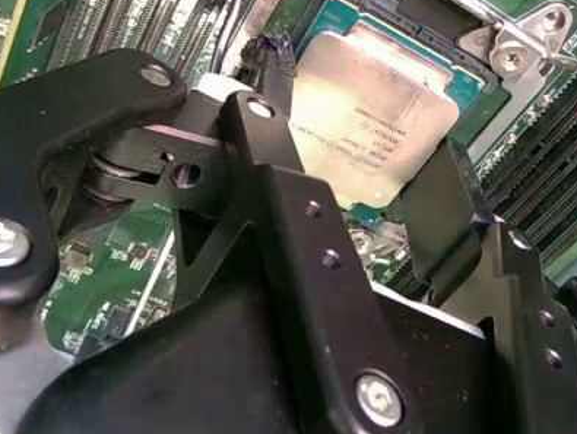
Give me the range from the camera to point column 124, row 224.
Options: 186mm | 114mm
186mm
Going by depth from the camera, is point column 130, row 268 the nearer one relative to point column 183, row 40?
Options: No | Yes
No
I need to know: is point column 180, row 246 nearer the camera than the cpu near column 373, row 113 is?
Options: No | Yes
Yes
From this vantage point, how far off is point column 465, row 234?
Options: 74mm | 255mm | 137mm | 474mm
137mm
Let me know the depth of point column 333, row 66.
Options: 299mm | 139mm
139mm
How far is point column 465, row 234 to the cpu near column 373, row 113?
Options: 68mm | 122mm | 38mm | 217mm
38mm
